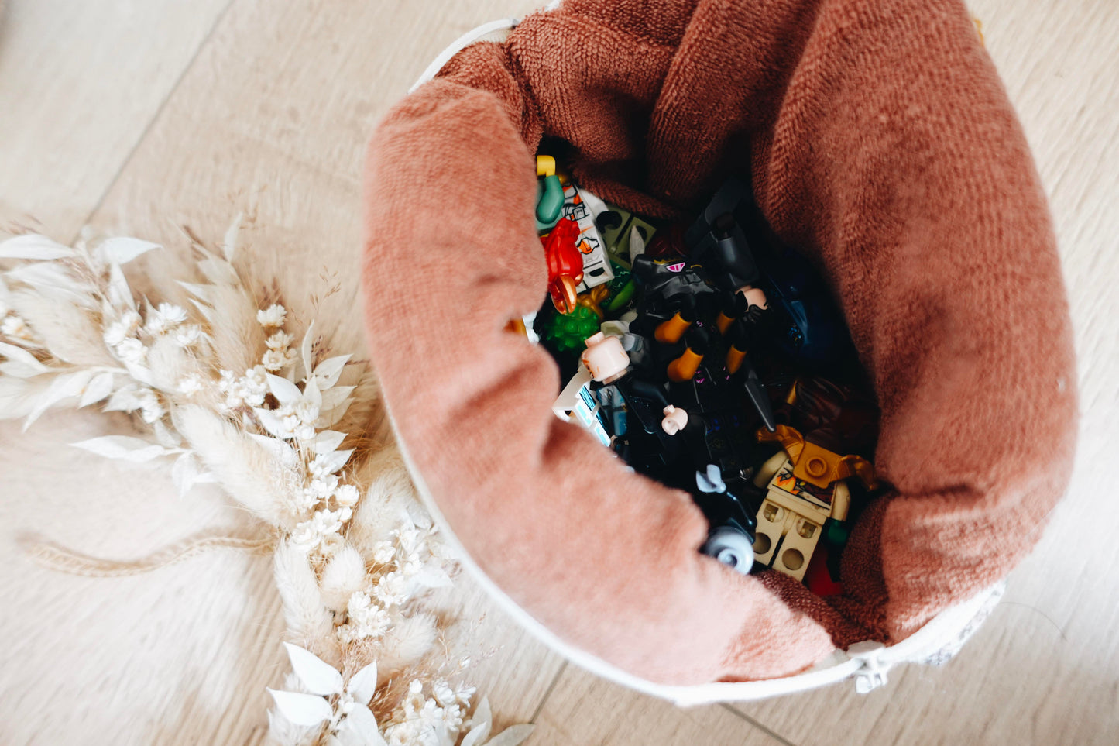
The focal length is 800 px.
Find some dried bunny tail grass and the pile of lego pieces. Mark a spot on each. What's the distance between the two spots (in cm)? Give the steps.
Dried bunny tail grass: pixel (239, 465), depth ≈ 20.0 cm
Pile of lego pieces: pixel (712, 371), depth ≈ 18.4 cm
Offset across the image ≈ 11.7 cm
Depth offset = 20.0 - 18.4 = 1.6 cm
Total distance = √(offset across the image² + depth offset²) = √(11.7² + 1.6²) = 11.8 cm
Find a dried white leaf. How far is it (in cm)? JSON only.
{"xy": [125, 448], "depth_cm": 21.9}
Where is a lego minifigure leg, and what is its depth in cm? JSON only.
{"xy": [798, 547], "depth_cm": 17.6}
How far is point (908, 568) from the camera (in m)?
0.147
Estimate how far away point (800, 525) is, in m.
0.178
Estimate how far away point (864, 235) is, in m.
0.159
